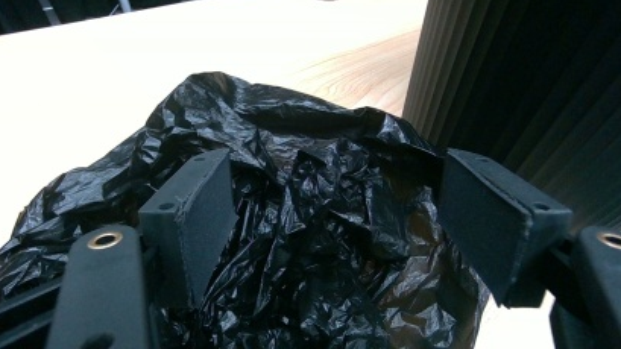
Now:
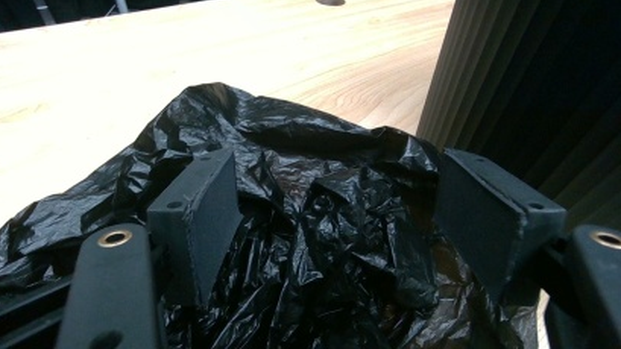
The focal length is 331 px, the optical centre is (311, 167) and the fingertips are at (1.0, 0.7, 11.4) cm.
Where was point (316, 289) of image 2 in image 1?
[301, 239]
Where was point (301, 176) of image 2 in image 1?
[293, 154]
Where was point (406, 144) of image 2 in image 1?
[383, 121]
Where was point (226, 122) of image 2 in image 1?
[226, 105]
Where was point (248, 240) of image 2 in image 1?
[244, 202]
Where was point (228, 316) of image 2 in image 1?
[227, 261]
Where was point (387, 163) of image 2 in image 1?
[368, 138]
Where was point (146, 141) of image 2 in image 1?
[156, 120]
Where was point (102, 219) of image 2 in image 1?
[120, 188]
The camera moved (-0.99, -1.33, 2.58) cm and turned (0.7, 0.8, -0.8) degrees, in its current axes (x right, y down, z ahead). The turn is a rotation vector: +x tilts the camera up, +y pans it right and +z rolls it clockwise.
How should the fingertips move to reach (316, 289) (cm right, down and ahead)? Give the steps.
Match in image 1: (301, 239)
Lens distortion: small
Corrected for the turn = (301, 239) rotated by (-0.7, -0.8, 0.8) degrees = (295, 243)
Shift in y = 243 - 289 = -46 px
Pixels from centre = 243 - 167 = 76 px
Depth = (focal length * move down - pixels from centre * move ahead) / shift = (331 * (-1.33) - 76 * 2.58) / (-46) = (-440.23 - 196.08) / (-46) = -636.31 / (-46) = 13.8 cm
Right of the camera = (x - centre x) * depth / focal length = (316 - 311) * 13.8 / 331 = 0.2 cm
Down from the camera = (y - centre y) * depth / focal length = (289 - 167) * 13.8 / 331 = 5.1 cm
Offset = (right, down, depth) - fingertips = (0.2, 5.1, 13.8) - (1.0, 0.7, 11.4) = (-0.8, 4.4, 2.4) cm
Between the fingers? no
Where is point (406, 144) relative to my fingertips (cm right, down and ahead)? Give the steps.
Match in image 1: (383, 121)
Lens distortion: small
Corrected for the turn = (383, 121) rotated by (-0.7, -0.8, 0.8) degrees = (379, 126)
Shift in x = 379 - 406 = -27 px
Pixels from centre = 379 - 311 = 68 px
Depth = (focal length * move right - pixels from centre * move ahead) / shift = (331 * (-0.99) - 68 * 2.58) / (-27) = (-327.69 - 175.44) / (-27) = -503.13 / (-27) = 18.6 cm
Right of the camera = (x - centre x) * depth / focal length = (406 - 311) * 18.6 / 331 = 5.3 cm
Down from the camera = (y - centre y) * depth / focal length = (144 - 167) * 18.6 / 331 = -1.3 cm
Offset = (right, down, depth) - fingertips = (5.3, -1.3, 18.6) - (1.0, 0.7, 11.4) = (4.3, -2.0, 7.2) cm
Between the fingers? no
